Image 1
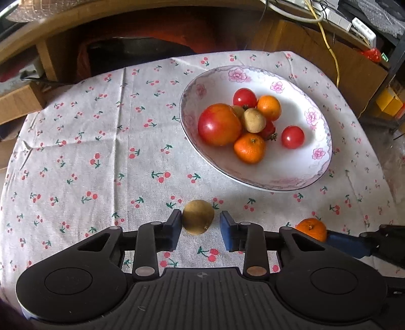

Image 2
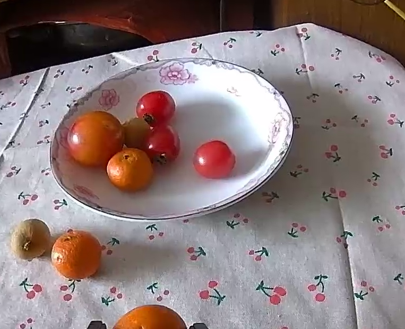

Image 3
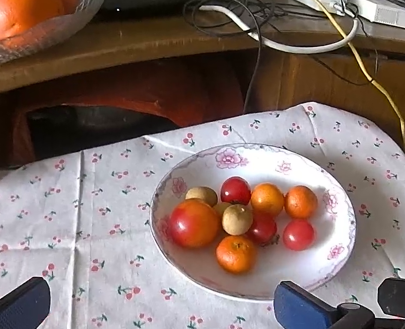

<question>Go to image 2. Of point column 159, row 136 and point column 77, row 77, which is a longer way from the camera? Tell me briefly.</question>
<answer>Point column 77, row 77 is deeper.</answer>
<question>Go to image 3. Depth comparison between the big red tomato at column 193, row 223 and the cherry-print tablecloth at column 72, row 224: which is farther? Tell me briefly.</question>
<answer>The cherry-print tablecloth, by depth.</answer>
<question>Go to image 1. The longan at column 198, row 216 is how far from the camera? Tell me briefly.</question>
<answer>Around 14.6 centimeters.</answer>
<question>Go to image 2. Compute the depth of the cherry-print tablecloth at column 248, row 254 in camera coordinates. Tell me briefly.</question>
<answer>The camera is 24.7 centimeters from the cherry-print tablecloth at column 248, row 254.</answer>
